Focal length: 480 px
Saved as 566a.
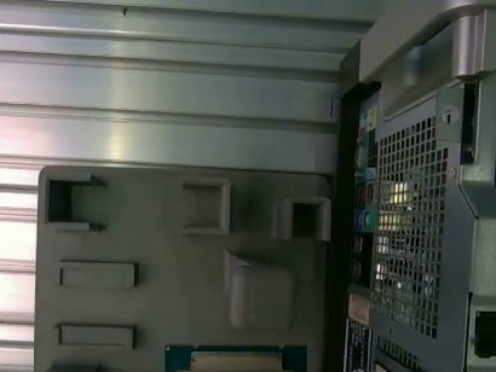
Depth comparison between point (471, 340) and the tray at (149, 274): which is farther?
The tray at (149, 274)

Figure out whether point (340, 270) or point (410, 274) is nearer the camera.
Point (410, 274)

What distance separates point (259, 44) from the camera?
37.5 centimetres

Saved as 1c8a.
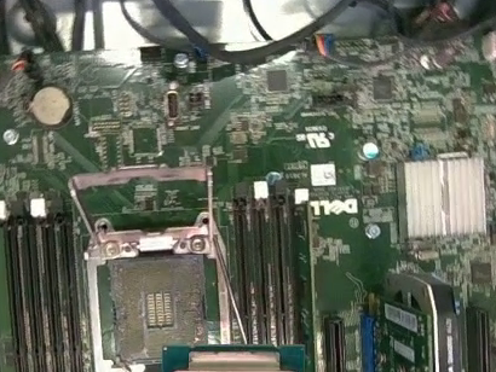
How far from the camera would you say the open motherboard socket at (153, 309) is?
25.5 centimetres

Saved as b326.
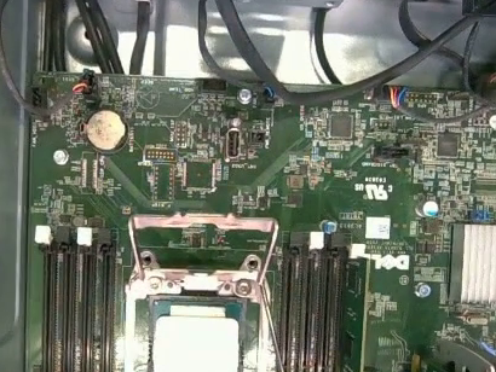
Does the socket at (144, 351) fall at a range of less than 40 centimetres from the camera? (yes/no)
Yes

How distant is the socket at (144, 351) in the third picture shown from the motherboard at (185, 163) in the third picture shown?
10.2 centimetres

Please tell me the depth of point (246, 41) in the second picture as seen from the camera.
28.4 centimetres

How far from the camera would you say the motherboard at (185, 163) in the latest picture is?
25.4 centimetres

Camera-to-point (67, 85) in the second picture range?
26.0 centimetres

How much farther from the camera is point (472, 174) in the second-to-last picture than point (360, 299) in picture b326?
3.9 centimetres

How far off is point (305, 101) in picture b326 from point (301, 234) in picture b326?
6.8 centimetres

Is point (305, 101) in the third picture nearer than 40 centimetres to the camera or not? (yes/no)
Yes

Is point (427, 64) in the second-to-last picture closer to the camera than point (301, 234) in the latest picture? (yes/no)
No

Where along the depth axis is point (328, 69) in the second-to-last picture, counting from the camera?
27.7 centimetres

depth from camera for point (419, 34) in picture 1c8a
27.4 centimetres

